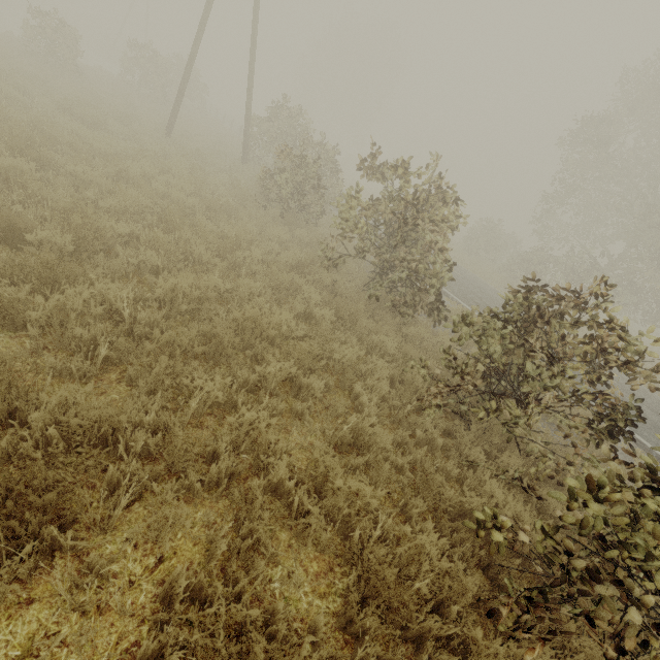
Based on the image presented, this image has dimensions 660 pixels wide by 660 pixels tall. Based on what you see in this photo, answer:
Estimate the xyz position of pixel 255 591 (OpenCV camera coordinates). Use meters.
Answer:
(-0.59, 2.05, 2.59)

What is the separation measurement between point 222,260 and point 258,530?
5.47 meters

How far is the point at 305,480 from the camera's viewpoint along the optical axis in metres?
3.39

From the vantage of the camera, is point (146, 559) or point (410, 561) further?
point (410, 561)

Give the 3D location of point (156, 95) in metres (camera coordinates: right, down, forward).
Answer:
(-10.97, -14.81, 20.83)

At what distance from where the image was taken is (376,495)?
10.8ft

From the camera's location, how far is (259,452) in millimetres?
3400

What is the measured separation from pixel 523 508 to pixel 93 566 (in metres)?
4.26

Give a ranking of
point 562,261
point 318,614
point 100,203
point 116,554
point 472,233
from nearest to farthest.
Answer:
point 116,554
point 318,614
point 100,203
point 562,261
point 472,233

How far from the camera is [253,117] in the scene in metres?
16.3

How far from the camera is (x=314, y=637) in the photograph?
2371 mm

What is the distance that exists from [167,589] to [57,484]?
3.48 feet

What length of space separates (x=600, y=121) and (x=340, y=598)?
90.4 feet

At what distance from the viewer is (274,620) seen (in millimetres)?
2395

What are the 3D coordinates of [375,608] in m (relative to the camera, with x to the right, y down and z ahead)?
(0.37, 2.22, 2.63)

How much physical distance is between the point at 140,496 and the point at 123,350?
69.1 inches

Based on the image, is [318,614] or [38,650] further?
[318,614]

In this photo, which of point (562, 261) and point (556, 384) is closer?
point (556, 384)

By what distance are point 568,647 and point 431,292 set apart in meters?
5.67

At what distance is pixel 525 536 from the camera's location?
3248mm

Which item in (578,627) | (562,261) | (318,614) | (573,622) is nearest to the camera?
(318,614)

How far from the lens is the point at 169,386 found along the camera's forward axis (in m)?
3.59
